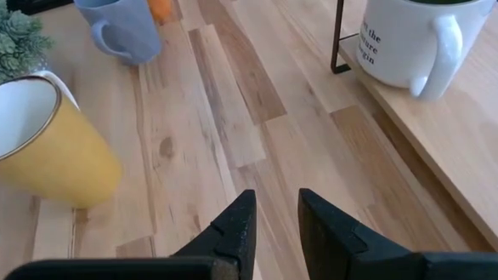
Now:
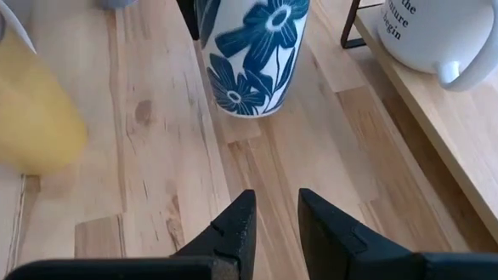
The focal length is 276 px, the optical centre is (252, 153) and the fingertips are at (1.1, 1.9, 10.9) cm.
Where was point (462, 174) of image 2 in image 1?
[443, 175]
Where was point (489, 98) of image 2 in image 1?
[463, 103]
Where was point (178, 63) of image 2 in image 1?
[192, 104]
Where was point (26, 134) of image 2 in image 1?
[76, 175]
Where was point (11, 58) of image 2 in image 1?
[65, 120]
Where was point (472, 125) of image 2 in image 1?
[448, 129]
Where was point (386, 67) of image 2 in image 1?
[369, 87]
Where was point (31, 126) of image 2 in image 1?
[79, 169]
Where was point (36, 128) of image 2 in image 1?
[84, 170]
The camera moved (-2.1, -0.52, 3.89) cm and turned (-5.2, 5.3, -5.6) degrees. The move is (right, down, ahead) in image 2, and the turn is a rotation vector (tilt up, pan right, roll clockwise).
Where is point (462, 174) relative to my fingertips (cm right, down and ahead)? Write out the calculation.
Same point in image 1: (443, 175)
Lens distortion: small
Corrected for the turn = (443, 175) rotated by (5.2, -5.3, 5.6) degrees = (405, 166)
Shift in x = 405 - 462 = -57 px
Pixels from centre = 405 - 252 = 153 px
Depth = (focal length · move right - pixels from centre · move ahead) / shift = (276 · (-2.1) - 153 · 3.89) / (-57) = (-579.6 - 595.17) / (-57) = -1174.77 / (-57) = 20.6 cm
Right of the camera ≈ 15.9 cm
Down from the camera ≈ 1.6 cm
Offset = (right, down, depth) - fingertips = (15.9, 1.6, 20.6) - (1.1, 1.9, 10.9) = (14.8, -0.3, 9.7) cm
Between the fingers? no
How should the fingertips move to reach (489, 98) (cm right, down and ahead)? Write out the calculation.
Same point in image 1: (463, 103)
Lens distortion: small
Corrected for the turn = (463, 103) rotated by (5.2, -5.3, 5.6) degrees = (433, 100)
Shift in x = 433 - 489 = -56 px
Pixels from centre = 433 - 252 = 181 px
Depth = (focal length · move right - pixels from centre · move ahead) / shift = (276 · (-2.1) - 181 · 3.89) / (-56) = (-579.6 - 704.09) / (-56) = -1283.69 / (-56) = 22.9 cm
Right of the camera ≈ 19.9 cm
Down from the camera ≈ -4.7 cm
Offset = (right, down, depth) - fingertips = (19.9, -4.7, 22.9) - (1.1, 1.9, 10.9) = (18.8, -6.6, 12.0) cm
Between the fingers? no
